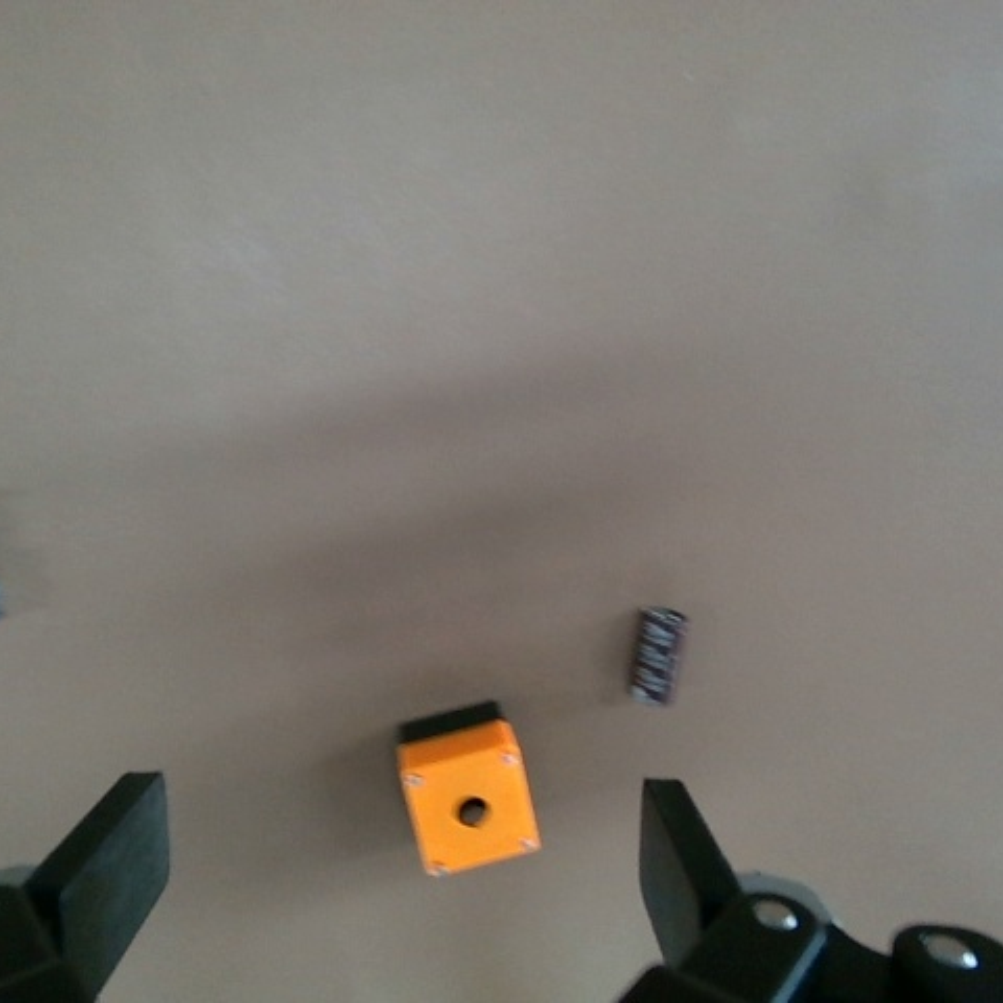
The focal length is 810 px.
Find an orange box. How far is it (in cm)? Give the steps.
Pixel: (462, 763)
Edge pixels: (447, 714), (484, 864)
Size in pixels = sqrt((484 - 447)**2 + (864 - 714)**2) = 154 px
Actual size ~ 9.7 cm
Depth = focal length * actual size / size in pixels = 810 * 9.7 / 154 = 51.0 cm
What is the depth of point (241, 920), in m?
0.573
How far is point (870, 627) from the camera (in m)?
0.587
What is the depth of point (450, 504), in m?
0.522
